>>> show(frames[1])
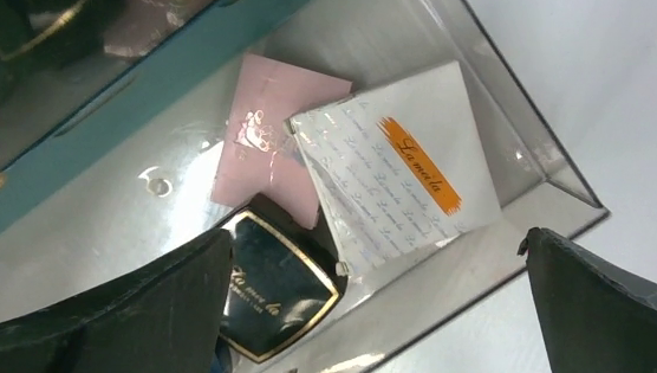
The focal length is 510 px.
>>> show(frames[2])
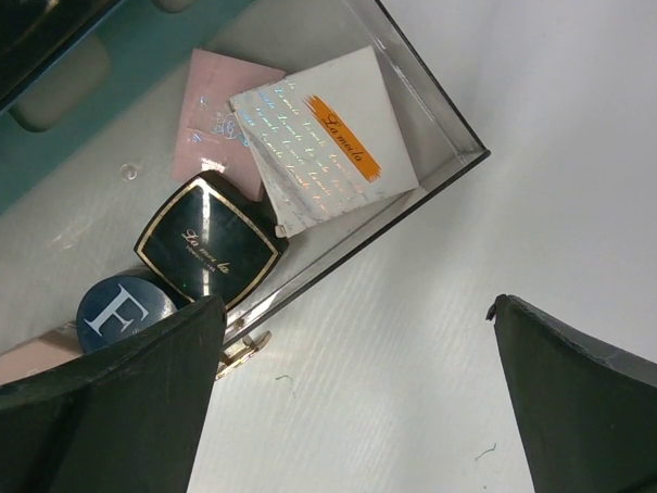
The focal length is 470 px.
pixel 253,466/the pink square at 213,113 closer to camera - the pink square at 213,113
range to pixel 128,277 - 0.268 m
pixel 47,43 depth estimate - 0.185 m
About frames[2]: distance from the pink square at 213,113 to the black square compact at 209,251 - 0.075 m
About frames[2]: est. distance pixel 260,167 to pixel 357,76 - 0.069 m
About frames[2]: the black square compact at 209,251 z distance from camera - 0.260 m
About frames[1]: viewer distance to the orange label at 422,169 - 0.226 m
